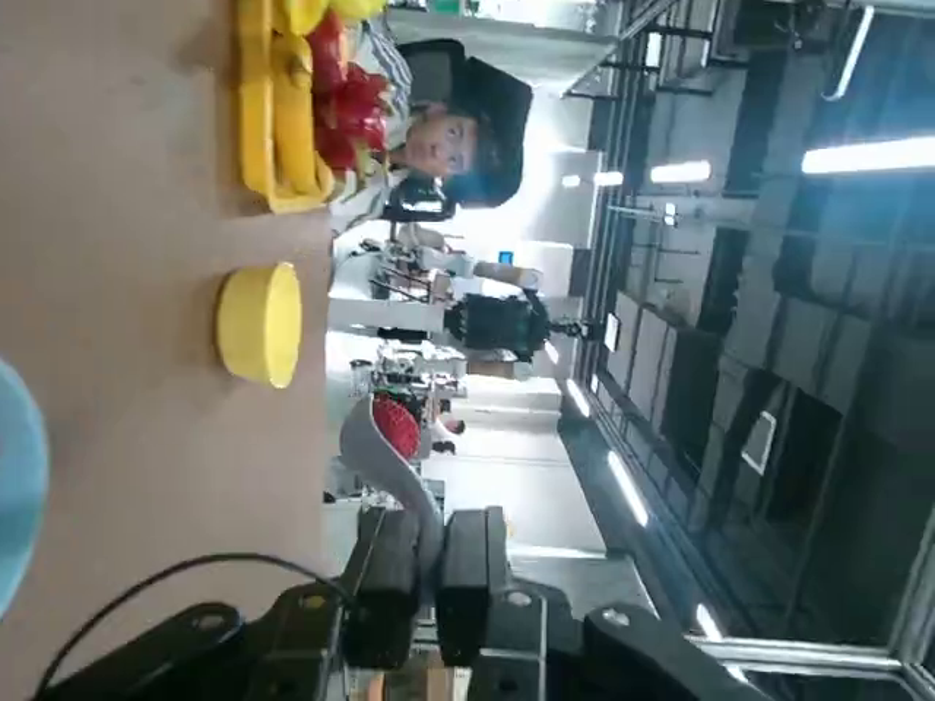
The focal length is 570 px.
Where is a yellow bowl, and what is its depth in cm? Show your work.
Position in the image: (260, 324)
Edge pixels: (258, 266), (258, 381)
Span in the image = 381 - 266 = 115 px
True span ≈ 10.2 cm
Distance from the camera = focal length × true span / span in the image = 570 × 10.2 / 115 = 50.6 cm
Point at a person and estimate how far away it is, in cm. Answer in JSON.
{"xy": [460, 139], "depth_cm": 142.3}
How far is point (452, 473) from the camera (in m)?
6.954
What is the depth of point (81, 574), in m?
0.322
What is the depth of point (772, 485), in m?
4.309
